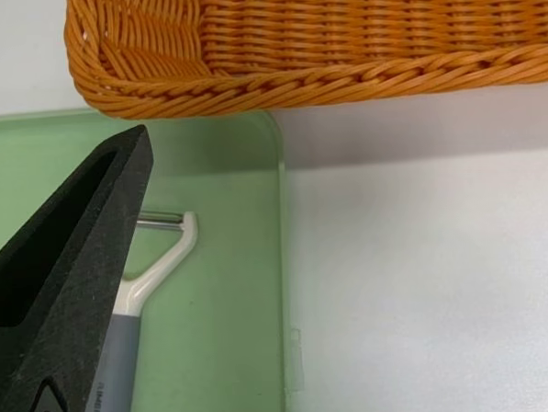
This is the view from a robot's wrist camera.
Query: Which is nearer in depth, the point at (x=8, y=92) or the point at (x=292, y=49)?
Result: The point at (x=292, y=49).
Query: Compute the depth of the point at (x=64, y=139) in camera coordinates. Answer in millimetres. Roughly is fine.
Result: 365mm.
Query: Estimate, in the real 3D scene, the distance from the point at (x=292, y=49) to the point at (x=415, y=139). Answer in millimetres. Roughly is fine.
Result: 85mm.
